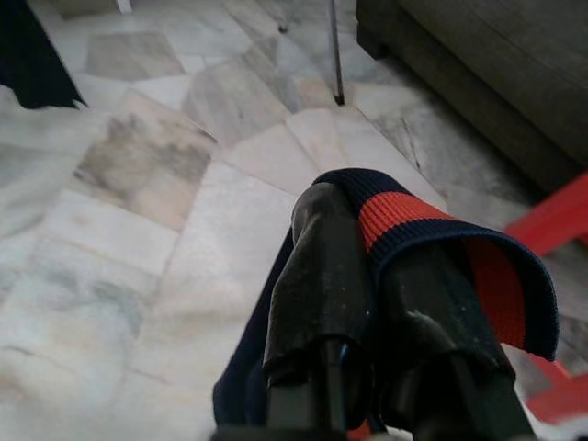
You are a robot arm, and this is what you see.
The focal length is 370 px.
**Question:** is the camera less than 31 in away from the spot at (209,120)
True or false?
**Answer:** false

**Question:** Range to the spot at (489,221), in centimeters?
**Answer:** 94.8 cm

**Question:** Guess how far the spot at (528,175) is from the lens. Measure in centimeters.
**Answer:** 93.6 cm

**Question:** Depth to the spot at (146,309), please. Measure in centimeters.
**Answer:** 75.8 cm

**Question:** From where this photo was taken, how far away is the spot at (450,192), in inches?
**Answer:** 39.0 in

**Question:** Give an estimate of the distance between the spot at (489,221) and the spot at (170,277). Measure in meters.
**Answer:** 0.784 m

